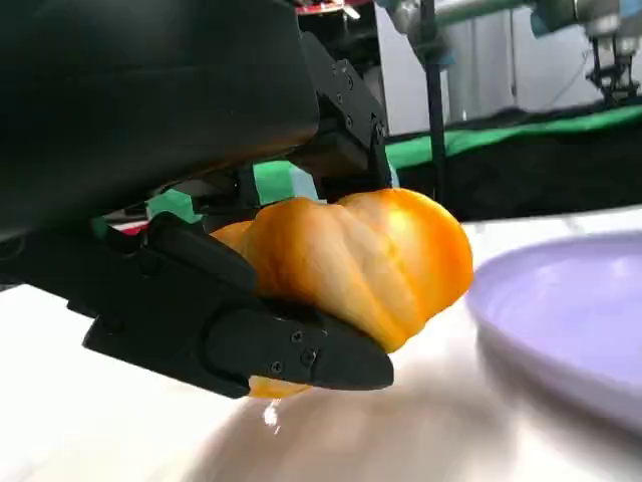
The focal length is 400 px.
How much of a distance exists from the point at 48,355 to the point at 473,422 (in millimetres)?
291

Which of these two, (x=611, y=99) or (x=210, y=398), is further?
(x=611, y=99)

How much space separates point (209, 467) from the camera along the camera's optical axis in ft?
0.472

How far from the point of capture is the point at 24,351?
0.980 feet

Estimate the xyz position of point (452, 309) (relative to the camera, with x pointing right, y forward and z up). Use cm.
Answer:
(7.6, 23.9, -4.1)

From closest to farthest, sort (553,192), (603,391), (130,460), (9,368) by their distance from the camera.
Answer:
(603,391) < (130,460) < (9,368) < (553,192)

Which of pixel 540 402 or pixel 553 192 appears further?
pixel 553 192

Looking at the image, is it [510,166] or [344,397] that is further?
[510,166]

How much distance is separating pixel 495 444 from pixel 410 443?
0.028 meters

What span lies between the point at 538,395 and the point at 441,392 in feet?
0.118

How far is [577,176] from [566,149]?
4.6 centimetres

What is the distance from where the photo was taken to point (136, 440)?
167 millimetres

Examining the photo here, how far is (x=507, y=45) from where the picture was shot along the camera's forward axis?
63.23 inches

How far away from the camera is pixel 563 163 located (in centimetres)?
61.5

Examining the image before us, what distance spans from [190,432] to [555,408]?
0.145 metres

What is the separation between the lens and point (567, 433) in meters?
0.130

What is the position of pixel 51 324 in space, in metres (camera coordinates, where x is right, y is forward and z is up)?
(-0.251, 0.357, -0.075)

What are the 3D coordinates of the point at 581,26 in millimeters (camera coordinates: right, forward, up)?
(588, 900, 500)

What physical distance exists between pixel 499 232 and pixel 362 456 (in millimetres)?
317

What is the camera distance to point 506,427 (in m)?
0.137

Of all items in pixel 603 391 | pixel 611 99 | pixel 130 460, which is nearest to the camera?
pixel 603 391

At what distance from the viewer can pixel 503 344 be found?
15.7cm

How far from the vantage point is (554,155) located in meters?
0.620
